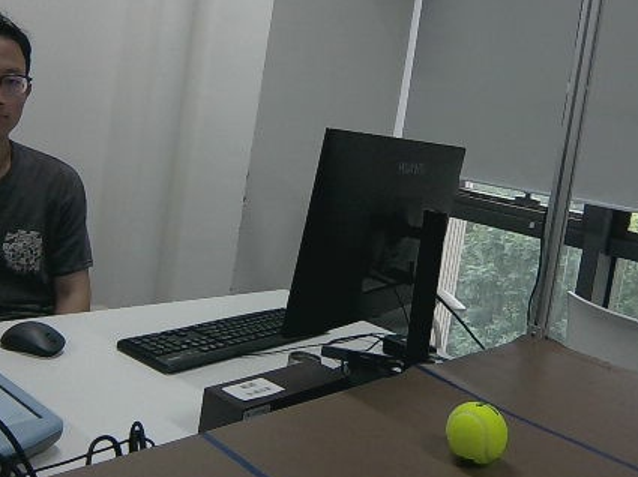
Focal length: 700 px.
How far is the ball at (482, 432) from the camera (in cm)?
77.9
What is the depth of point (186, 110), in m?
2.546
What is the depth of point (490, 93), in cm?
269.3
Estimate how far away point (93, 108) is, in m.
2.449
